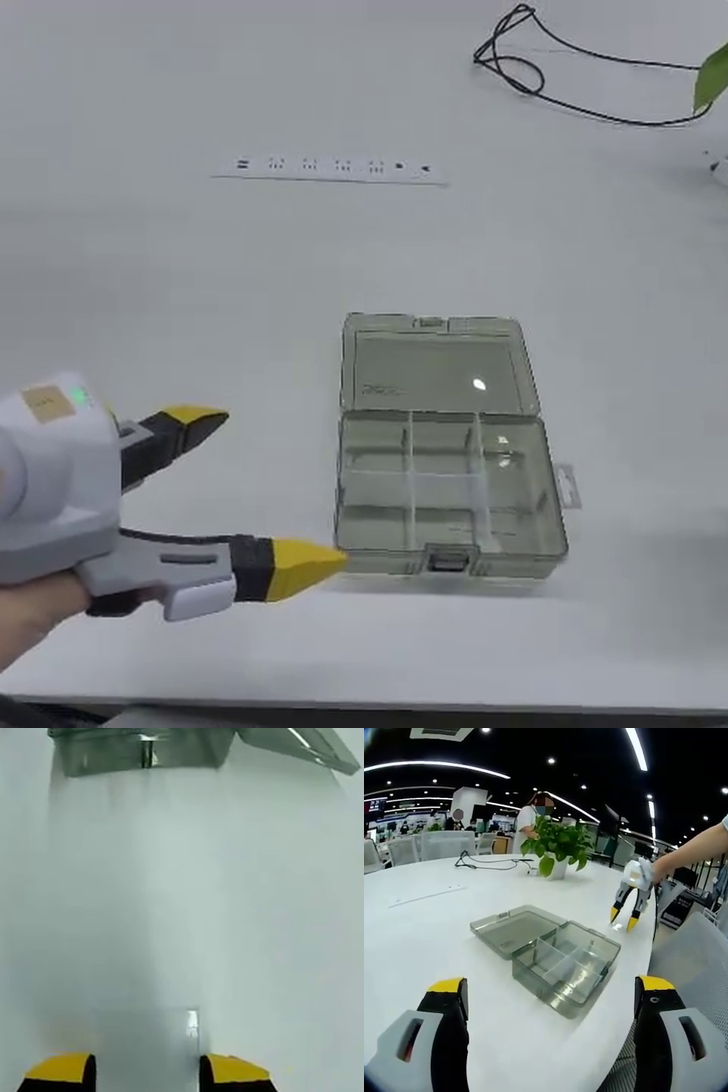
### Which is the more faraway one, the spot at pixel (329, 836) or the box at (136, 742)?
The spot at pixel (329, 836) is the farther one.

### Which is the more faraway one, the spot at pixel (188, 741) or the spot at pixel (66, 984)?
The spot at pixel (188, 741) is the farther one.

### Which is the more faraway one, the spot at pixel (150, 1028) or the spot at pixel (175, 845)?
The spot at pixel (175, 845) is the farther one.

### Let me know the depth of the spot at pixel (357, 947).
The spot at pixel (357, 947) sits about 14.6 cm away.

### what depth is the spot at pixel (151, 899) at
I'd estimate 13.6 cm.

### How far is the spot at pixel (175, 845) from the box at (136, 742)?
About 6.9 cm, straight-line.

